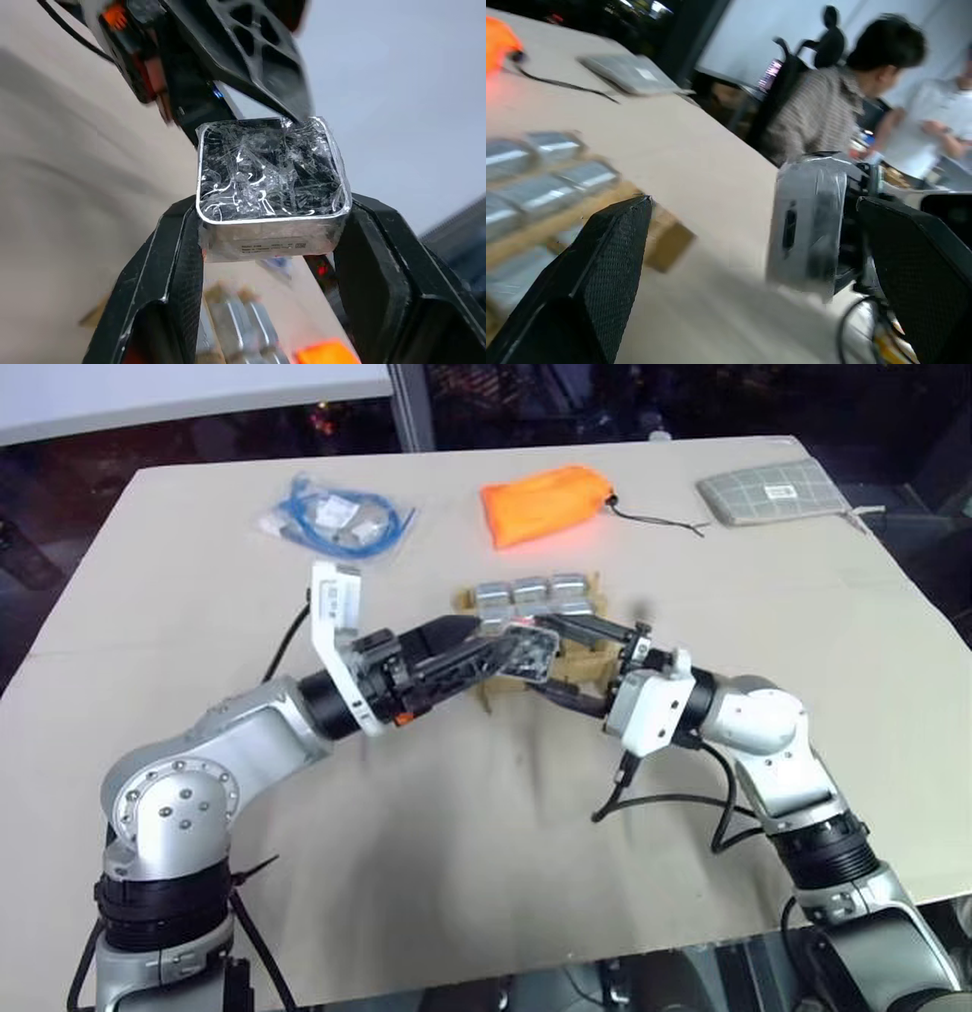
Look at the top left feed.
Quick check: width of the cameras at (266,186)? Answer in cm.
Roughly 4.4 centimetres.
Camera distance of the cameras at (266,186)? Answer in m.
0.088 metres from the camera.
